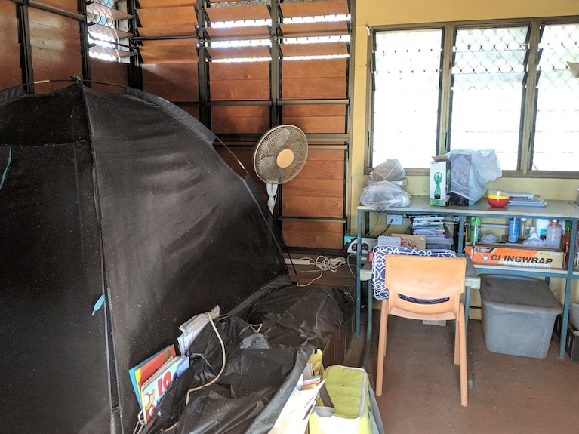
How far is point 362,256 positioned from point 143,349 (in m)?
1.88

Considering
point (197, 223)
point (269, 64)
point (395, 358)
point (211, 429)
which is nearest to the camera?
point (211, 429)

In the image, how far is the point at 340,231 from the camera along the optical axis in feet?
12.1

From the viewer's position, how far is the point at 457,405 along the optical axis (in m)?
2.43

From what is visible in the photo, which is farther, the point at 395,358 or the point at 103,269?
the point at 395,358

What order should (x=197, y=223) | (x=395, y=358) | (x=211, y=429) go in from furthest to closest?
(x=395, y=358)
(x=197, y=223)
(x=211, y=429)

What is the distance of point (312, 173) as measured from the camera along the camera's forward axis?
144 inches

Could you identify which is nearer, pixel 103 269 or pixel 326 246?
pixel 103 269

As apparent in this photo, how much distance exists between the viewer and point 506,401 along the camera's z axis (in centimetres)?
246

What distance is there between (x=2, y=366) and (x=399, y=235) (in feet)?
7.86

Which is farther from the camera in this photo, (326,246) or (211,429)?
(326,246)

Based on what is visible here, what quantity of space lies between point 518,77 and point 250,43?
1.96 metres

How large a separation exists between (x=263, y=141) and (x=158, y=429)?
183cm

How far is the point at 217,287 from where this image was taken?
7.75 ft

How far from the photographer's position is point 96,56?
11.3 feet

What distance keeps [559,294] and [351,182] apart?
1.67 meters

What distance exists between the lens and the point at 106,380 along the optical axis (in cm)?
163

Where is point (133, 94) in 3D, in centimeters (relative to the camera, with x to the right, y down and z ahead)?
(-80, -62, 236)

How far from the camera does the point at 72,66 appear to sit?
3217mm

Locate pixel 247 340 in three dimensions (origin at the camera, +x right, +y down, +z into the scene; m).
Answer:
(-0.18, 0.52, 1.98)

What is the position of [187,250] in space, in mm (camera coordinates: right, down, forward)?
(-480, 160, 2185)

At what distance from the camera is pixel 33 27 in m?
2.86

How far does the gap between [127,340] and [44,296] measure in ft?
1.16
